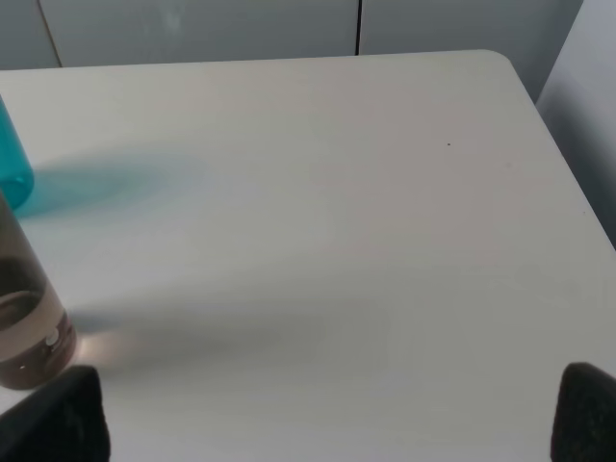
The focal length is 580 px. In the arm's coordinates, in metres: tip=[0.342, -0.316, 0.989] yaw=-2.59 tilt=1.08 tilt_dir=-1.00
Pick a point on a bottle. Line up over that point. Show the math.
Bottle: at (24, 307)
Spot straight below the gripper: below the picture
Offset right in the picture ≈ -0.162 m
Offset up in the picture ≈ 0.131 m
Picture right, in the arm's axes = (cos(yaw), sin(yaw)) = (cos(-2.59), sin(-2.59)) = (-0.852, -0.524)
Picture up, in the arm's axes = (-sin(yaw), cos(yaw)) = (0.524, -0.852)
Move = offset right × picture right + offset up × picture up = -0.162 × (-0.852, -0.524) + 0.131 × (0.524, -0.852) = (0.207, -0.027) m
Goal = tip + move = (0.342, -0.316) + (0.207, -0.027) = (0.549, -0.343) m
Distance to move = √(0.207² + (-0.027)²) = 0.209 m
Already lined up (within 0.02 m)? 0.209 ≥ 0.02, so no
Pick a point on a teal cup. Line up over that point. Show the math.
Teal cup: at (12, 164)
Spot straight below the gripper: below the picture
Offset right in the picture ≈ -0.239 m
Offset up in the picture ≈ 0.302 m
Picture right, in the arm's axes = (cos(yaw), sin(yaw)) = (cos(-2.59), sin(-2.59)) = (-0.852, -0.524)
Picture up, in the arm's axes = (-sin(yaw), cos(yaw)) = (0.524, -0.852)
Move = offset right × picture right + offset up × picture up = -0.239 × (-0.852, -0.524) + 0.302 × (0.524, -0.852) = (0.362, -0.132) m
Goal = tip + move = (0.342, -0.316) + (0.362, -0.132) = (0.704, -0.448) m
Distance to move = √(0.362² + (-0.132)²) = 0.385 m
Already lined up (within 0.02 m)? 0.385 ≥ 0.02, so no
